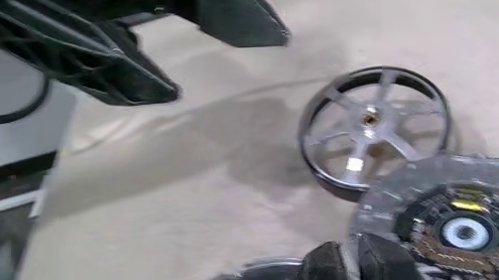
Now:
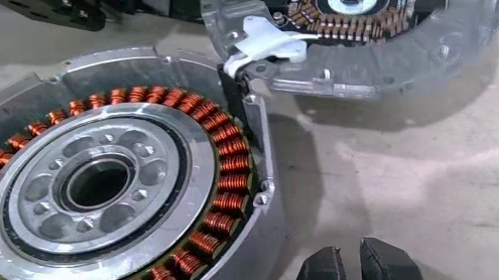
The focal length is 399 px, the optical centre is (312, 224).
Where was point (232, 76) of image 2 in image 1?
out of view
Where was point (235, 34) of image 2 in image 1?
hidden
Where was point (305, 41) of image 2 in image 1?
[431, 273]
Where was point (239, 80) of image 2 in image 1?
out of view
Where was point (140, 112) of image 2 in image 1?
out of view
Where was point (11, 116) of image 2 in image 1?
out of view
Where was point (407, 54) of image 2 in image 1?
out of view
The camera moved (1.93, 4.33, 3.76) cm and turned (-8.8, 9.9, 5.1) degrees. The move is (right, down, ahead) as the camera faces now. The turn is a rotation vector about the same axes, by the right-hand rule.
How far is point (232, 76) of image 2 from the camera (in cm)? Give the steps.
Match in image 1: out of view, so can't triangulate
Depth by eye ≈ 10.5 cm
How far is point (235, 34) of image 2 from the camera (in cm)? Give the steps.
Match in image 1: hidden, so can't triangulate
Depth by eye ≈ 11.4 cm
